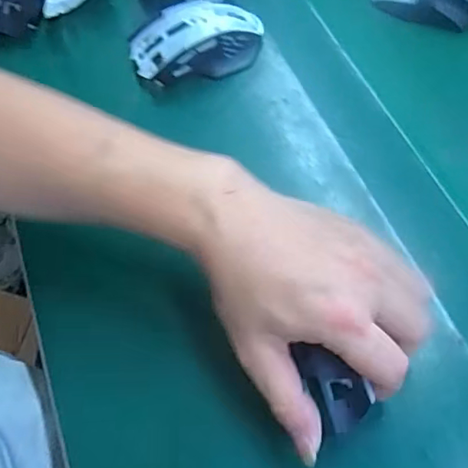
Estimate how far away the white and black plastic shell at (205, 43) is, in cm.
46.1
